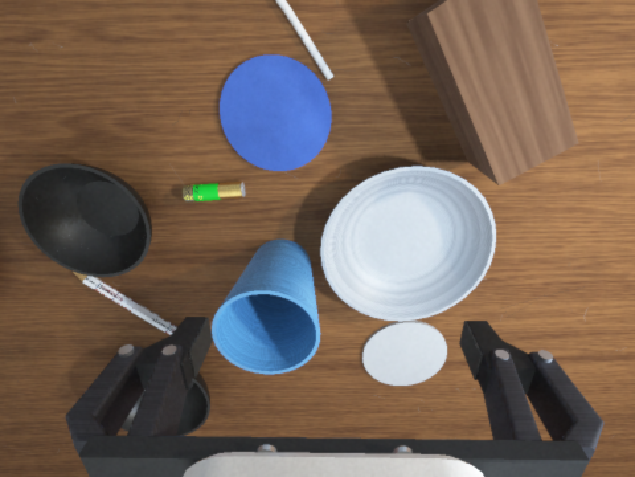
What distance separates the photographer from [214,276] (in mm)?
364

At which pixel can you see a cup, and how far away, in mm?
[269,318], 327 mm

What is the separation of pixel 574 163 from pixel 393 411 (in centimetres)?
34.3

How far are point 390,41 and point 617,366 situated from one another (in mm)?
445

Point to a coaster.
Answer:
(275, 113)

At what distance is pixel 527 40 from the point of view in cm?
20.7

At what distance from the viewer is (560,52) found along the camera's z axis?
0.264 meters

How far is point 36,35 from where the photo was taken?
10.77 inches

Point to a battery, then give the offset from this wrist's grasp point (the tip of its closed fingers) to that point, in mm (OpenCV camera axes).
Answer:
(213,191), offset (-95, -77, 160)

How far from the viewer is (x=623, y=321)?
37.6 centimetres

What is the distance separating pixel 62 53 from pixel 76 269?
0.169 meters

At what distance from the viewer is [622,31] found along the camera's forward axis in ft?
0.839

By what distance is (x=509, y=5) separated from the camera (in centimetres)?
20.0

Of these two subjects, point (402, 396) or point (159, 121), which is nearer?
point (159, 121)

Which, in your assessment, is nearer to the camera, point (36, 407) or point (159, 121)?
point (159, 121)

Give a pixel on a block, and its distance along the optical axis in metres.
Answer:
(496, 82), 0.218 metres

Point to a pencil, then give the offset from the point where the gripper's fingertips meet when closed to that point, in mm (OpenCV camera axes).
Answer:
(127, 302), offset (-196, 26, 222)

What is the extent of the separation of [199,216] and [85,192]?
95 millimetres

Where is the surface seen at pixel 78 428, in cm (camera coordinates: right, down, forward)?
(-6.6, 5.3, 10.4)

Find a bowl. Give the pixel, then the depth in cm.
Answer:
(408, 243), 33.6 cm

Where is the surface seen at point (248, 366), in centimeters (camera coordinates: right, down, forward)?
(-5.3, 9.9, 28.2)

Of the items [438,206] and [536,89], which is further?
[438,206]

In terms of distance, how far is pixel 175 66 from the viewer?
0.279m
